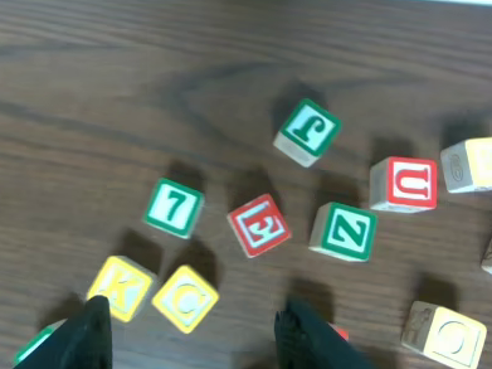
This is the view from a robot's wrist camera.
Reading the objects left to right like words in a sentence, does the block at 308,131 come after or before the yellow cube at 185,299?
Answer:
After.
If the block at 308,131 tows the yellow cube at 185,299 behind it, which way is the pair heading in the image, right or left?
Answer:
Right.
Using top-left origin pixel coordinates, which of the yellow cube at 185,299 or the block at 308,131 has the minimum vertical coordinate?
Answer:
The block.
